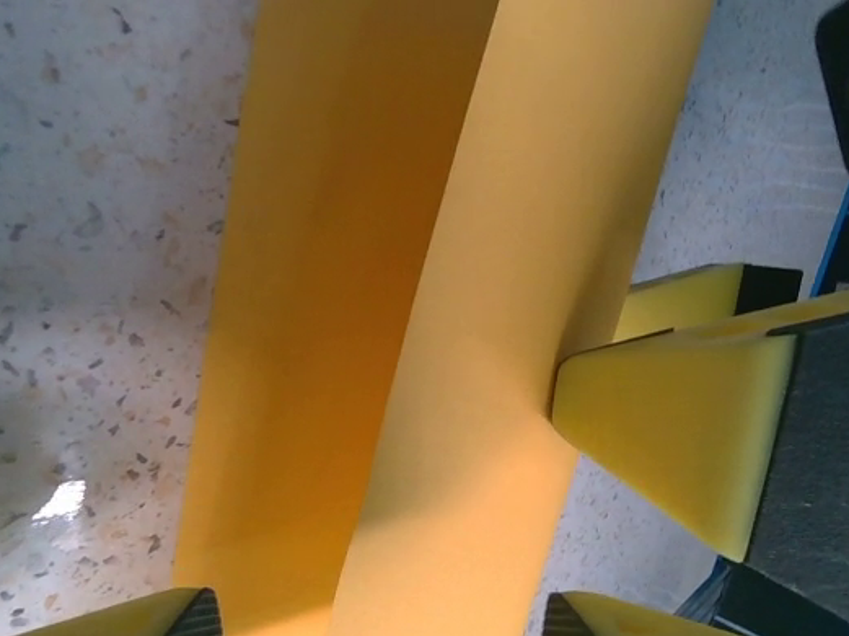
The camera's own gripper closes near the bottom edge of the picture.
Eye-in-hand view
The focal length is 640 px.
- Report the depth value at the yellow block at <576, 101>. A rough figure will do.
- 4 inches.
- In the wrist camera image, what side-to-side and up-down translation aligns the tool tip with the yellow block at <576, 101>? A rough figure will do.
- Right 1 inch and up 3 inches.
